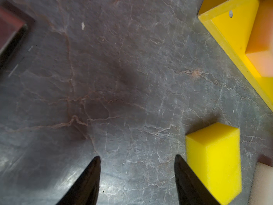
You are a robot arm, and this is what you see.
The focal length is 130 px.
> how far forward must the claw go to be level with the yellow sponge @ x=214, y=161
That'd be 3.5 centimeters.
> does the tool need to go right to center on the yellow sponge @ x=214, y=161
yes
